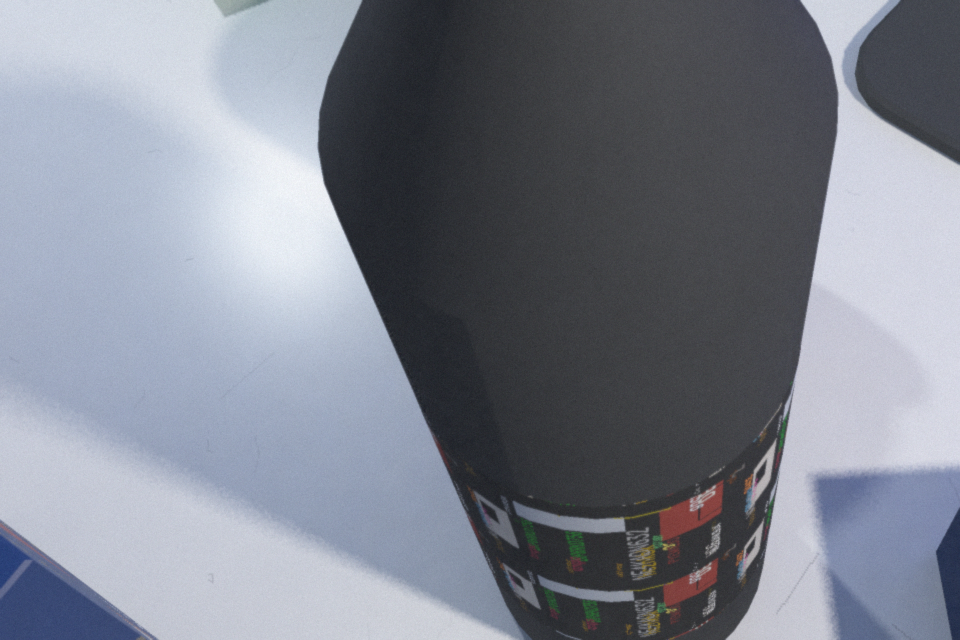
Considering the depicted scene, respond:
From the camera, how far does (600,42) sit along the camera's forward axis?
0.174m

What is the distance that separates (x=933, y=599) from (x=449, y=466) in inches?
7.32

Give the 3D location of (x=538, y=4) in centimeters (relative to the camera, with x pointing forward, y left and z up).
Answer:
(17.1, -0.8, 4.1)

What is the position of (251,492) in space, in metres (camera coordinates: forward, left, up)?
(0.450, 0.079, -0.060)

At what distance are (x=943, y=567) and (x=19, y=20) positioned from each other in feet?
1.436

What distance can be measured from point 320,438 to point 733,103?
0.961 feet

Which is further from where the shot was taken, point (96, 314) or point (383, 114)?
point (96, 314)

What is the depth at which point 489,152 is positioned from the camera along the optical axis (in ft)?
0.609

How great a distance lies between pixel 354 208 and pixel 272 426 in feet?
0.860

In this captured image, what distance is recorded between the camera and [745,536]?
0.325 metres

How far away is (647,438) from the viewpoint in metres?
0.239

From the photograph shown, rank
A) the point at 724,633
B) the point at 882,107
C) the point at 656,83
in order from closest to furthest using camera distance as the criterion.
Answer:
1. the point at 656,83
2. the point at 724,633
3. the point at 882,107

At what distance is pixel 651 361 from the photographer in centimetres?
21.1

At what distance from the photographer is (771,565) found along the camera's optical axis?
1.356 ft

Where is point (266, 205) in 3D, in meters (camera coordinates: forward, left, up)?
(0.507, 0.083, 0.045)

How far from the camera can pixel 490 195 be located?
0.622ft

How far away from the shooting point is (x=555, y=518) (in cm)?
27.8

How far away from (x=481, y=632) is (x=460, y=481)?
0.434 ft

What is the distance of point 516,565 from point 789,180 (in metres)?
0.159

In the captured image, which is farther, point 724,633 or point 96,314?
point 96,314

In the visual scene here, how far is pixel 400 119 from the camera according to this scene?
0.633ft

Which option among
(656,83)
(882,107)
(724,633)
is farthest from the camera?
(882,107)

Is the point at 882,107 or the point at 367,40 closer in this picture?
the point at 367,40
